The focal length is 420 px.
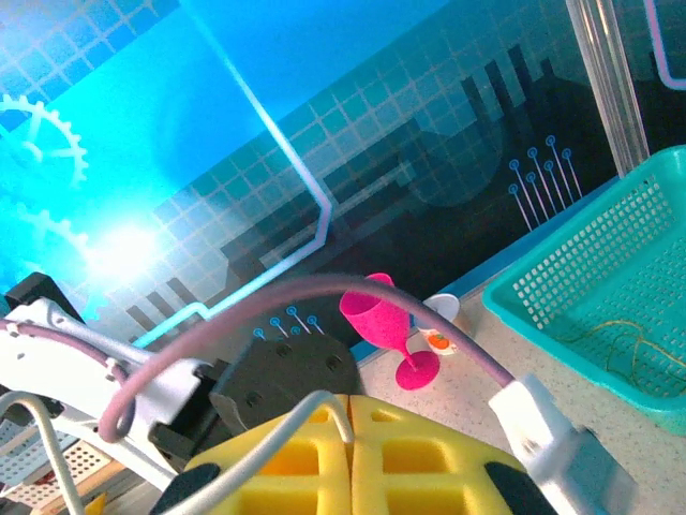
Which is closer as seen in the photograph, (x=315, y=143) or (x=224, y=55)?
(x=224, y=55)

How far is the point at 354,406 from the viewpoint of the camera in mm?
84

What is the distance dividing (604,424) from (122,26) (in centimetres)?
75.3

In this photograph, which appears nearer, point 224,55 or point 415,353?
point 224,55

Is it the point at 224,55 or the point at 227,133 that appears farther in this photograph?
the point at 227,133

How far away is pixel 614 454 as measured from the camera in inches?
16.26

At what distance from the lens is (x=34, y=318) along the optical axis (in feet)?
1.04

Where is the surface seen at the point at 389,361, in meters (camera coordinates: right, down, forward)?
(0.075, 0.166, 0.703)

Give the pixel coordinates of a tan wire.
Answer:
(616, 341)

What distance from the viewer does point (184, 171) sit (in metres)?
0.63

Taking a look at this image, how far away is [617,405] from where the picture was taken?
0.45 m

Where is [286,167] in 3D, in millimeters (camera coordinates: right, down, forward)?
(-90, -147, 657)

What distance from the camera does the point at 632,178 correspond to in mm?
557

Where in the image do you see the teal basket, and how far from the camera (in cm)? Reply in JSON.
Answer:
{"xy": [557, 290], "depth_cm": 56.1}

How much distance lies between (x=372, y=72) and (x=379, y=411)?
0.63 m

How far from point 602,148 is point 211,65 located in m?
0.67

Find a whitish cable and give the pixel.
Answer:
(274,430)

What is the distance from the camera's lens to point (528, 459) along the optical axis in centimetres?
15.6

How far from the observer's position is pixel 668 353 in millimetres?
455

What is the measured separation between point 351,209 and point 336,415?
637 millimetres
